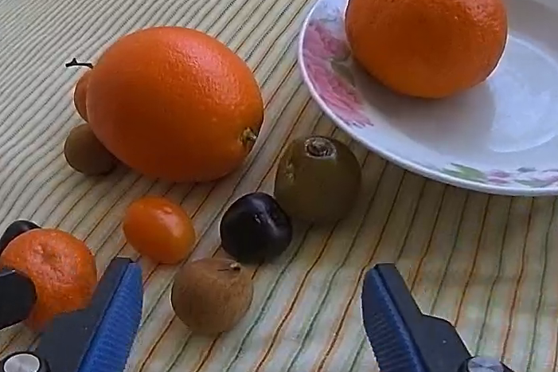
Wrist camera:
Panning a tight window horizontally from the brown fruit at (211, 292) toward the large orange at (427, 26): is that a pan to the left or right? Right.
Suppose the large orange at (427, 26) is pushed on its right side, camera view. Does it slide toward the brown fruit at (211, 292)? Yes.
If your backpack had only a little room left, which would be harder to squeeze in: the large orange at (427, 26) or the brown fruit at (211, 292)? The large orange.
